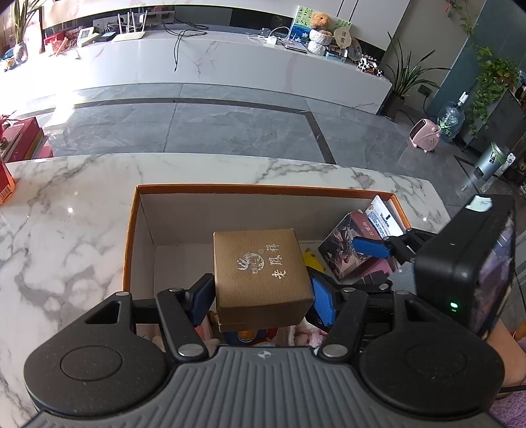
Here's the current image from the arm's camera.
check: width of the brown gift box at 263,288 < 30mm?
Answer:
Nope.
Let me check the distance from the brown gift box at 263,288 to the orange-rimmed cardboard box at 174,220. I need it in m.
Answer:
0.159
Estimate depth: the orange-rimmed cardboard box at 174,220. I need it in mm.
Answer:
251
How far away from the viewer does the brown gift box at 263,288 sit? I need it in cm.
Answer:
13.0
